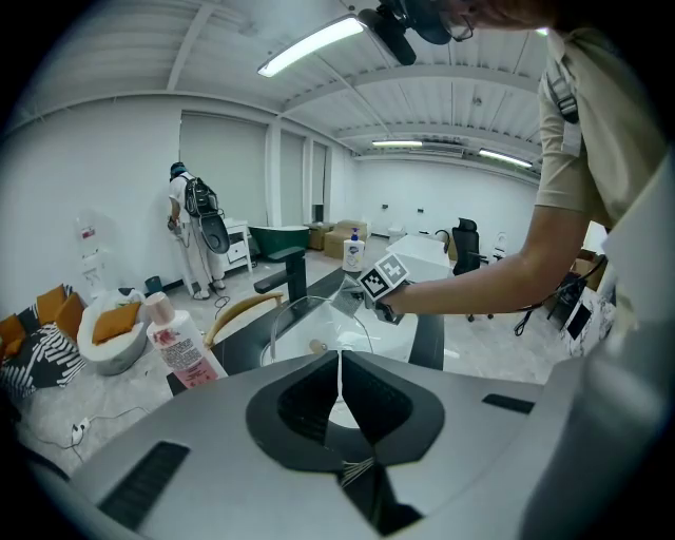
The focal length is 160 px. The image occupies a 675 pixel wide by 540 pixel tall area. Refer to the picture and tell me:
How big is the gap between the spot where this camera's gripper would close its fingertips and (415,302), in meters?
0.241

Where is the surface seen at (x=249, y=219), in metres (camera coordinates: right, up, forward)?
(-1.626, 0.964, 2.693)

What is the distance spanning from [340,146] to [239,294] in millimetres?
4524

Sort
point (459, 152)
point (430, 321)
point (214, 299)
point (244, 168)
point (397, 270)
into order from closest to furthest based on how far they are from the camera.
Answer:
point (397, 270)
point (430, 321)
point (214, 299)
point (244, 168)
point (459, 152)

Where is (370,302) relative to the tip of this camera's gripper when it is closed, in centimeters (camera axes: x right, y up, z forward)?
(7.1, -1.8, 24.6)

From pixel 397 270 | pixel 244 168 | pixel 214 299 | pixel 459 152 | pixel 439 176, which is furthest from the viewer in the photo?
pixel 439 176

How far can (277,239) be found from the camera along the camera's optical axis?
98.08 inches

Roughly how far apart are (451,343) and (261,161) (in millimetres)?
3932

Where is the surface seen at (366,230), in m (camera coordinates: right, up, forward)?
(0.646, 0.878, 3.323)

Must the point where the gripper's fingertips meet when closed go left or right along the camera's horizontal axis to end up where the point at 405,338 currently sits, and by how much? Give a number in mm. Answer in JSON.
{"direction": "right", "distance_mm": 195}

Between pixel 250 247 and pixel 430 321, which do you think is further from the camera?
pixel 250 247

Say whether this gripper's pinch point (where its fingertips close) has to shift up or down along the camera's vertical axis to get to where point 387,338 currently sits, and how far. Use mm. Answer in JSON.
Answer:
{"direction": "down", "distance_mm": 147}

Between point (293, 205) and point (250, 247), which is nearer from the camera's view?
point (250, 247)

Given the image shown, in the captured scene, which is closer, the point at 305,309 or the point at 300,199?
the point at 305,309

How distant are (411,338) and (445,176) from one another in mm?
4971

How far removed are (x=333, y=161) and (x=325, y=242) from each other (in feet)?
8.221

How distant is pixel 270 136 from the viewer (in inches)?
90.79

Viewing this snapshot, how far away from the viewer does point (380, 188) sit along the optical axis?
453.5 cm

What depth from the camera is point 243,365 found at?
0.945 feet

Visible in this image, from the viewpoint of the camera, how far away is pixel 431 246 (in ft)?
7.208

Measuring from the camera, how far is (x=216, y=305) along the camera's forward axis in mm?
1569

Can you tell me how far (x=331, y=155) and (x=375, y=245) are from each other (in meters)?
2.709

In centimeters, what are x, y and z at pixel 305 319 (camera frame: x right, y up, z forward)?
(-9.1, -14.1, 45.2)

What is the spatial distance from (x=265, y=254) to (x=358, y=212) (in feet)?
11.990

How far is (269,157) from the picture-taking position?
2476 mm

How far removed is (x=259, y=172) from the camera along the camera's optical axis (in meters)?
2.551

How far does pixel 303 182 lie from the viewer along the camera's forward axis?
3.464 m
